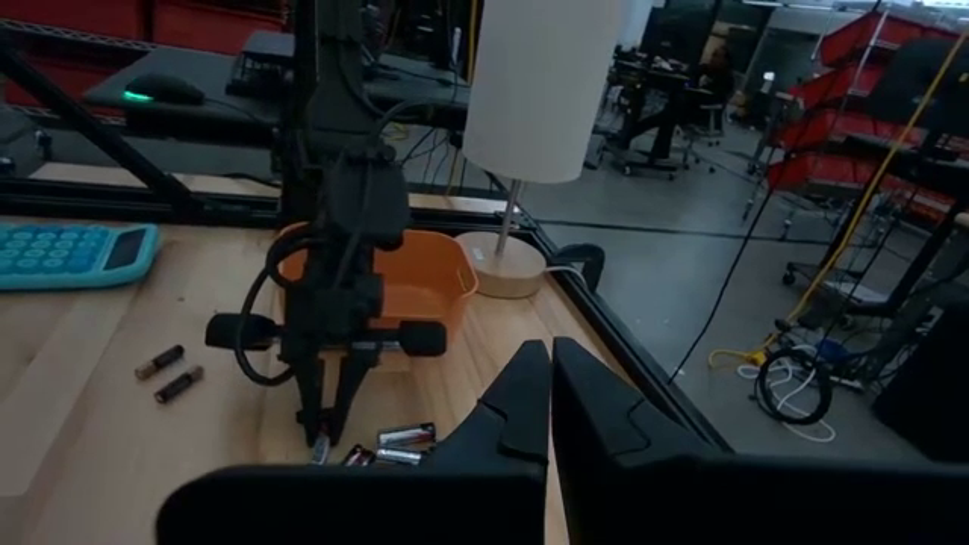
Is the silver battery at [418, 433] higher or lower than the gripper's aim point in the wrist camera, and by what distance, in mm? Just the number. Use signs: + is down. 221
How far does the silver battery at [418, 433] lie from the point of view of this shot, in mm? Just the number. 423
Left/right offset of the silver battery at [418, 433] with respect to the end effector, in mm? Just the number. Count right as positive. -72
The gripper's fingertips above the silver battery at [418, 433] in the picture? yes
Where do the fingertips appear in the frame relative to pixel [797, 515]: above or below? above
